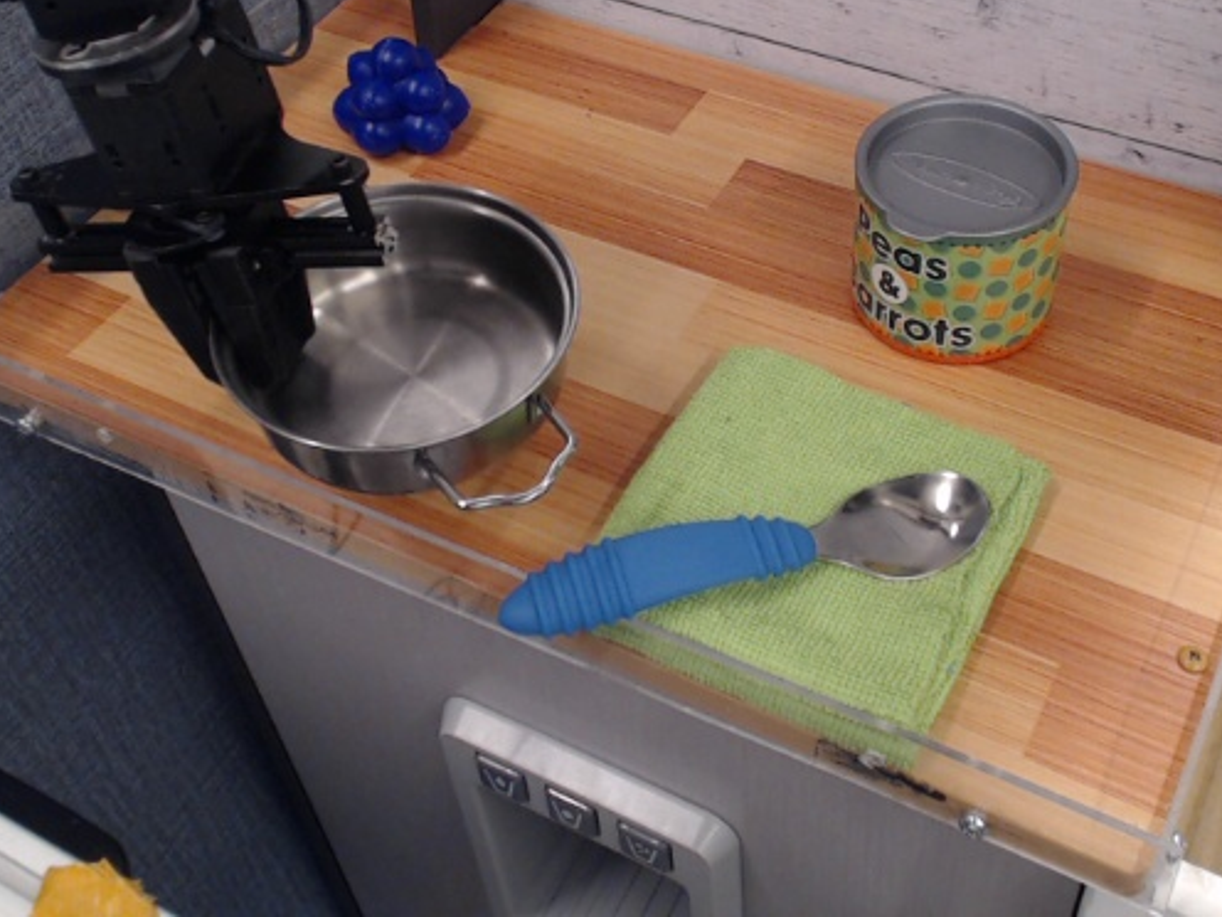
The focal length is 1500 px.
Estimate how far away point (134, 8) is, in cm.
35.6
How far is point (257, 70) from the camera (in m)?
0.404
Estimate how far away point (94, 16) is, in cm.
35.5
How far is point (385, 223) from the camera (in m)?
0.397
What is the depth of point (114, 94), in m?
0.368
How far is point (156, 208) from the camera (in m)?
0.387
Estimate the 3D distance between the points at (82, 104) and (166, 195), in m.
0.030
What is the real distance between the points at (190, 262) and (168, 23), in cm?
7.5
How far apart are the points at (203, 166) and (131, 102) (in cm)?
2.3
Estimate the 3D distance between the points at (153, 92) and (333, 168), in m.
0.046
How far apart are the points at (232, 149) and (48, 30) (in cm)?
5.4
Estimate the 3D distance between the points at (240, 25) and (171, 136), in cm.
4.1
